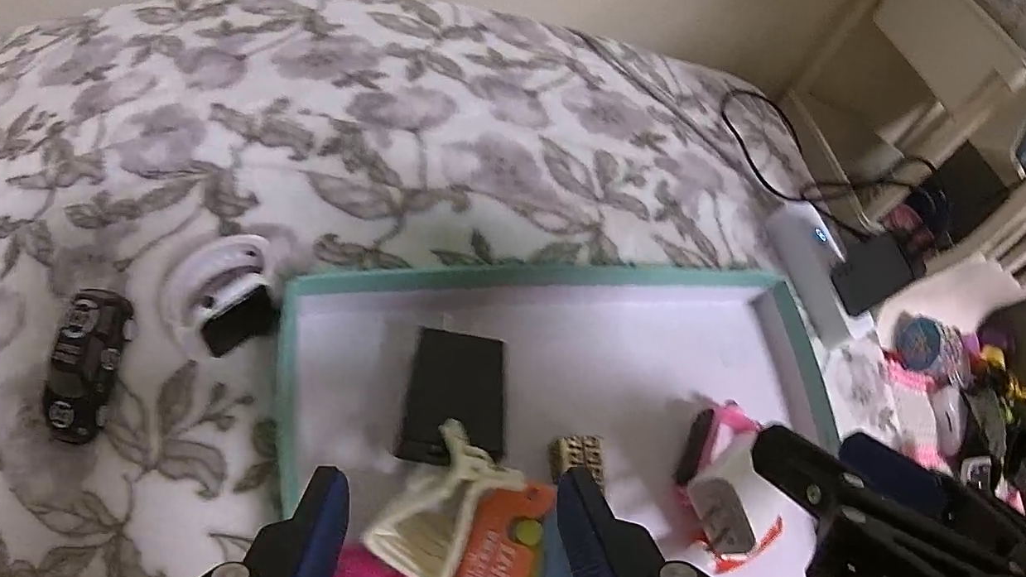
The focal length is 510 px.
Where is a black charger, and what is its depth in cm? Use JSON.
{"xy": [452, 394], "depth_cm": 20.0}
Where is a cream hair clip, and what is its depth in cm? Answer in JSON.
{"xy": [427, 522], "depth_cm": 16.1}
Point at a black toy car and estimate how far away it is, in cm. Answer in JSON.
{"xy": [84, 365], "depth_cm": 17.7}
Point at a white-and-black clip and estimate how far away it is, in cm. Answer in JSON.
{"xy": [228, 303], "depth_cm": 19.5}
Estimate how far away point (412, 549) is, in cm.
15.7
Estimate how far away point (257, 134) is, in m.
0.265
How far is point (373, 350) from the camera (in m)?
0.229
